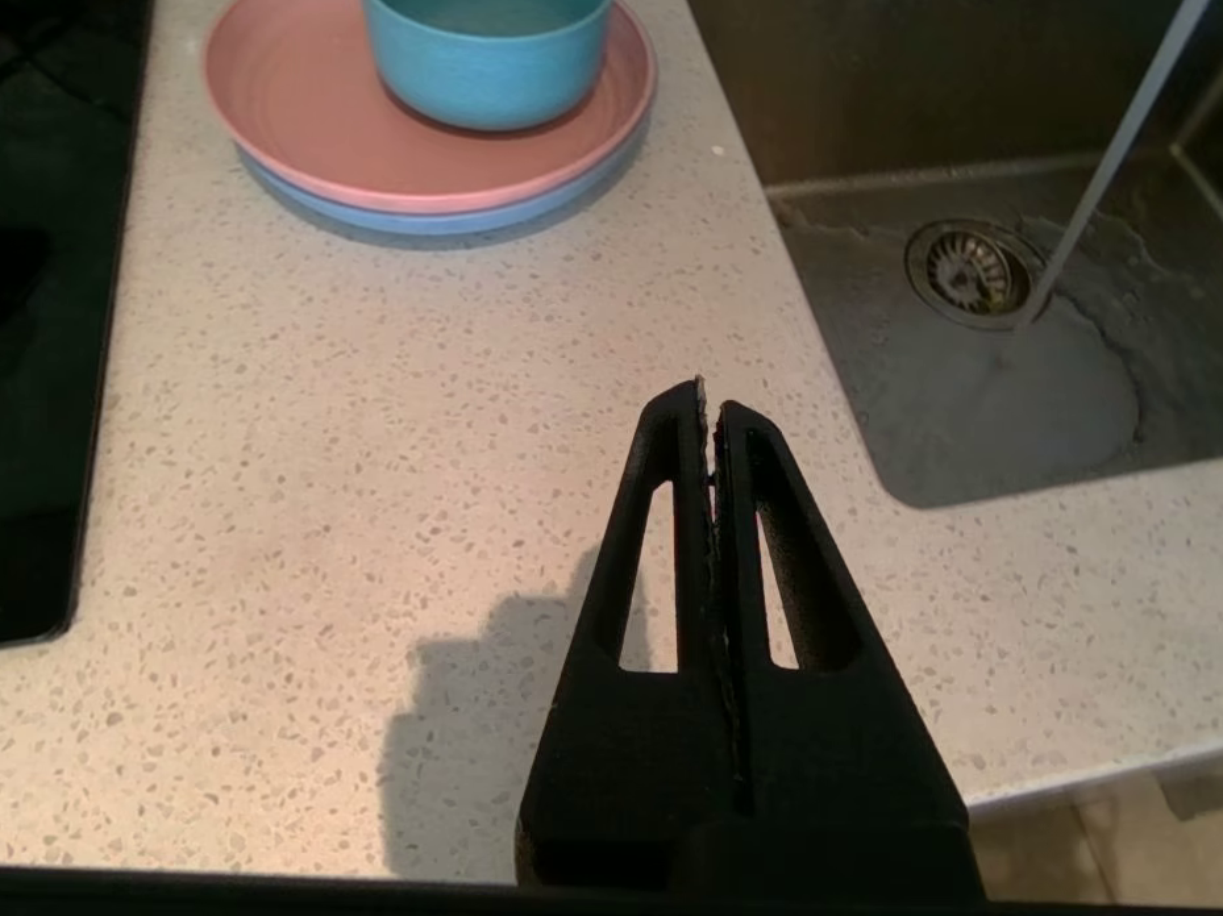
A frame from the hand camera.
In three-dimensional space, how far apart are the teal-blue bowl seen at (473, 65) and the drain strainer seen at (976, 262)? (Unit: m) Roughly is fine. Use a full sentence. The actual distance between the teal-blue bowl seen at (473, 65) and the drain strainer seen at (976, 262) is close to 0.46 meters.
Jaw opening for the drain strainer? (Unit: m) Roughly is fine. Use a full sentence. Edge to edge, the drain strainer spans 0.10 meters.
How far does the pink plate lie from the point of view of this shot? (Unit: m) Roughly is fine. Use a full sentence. The pink plate lies at roughly 0.36 meters from the camera.
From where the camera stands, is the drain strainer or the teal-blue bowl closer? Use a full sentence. Of the teal-blue bowl and the drain strainer, the one nearer the lens is the teal-blue bowl.
